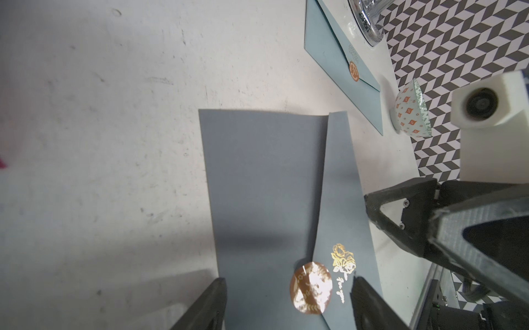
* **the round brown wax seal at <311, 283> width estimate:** 3.0 cm.
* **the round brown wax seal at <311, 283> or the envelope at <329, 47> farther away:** The envelope.
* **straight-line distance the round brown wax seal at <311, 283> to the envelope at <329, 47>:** 27.3 cm.
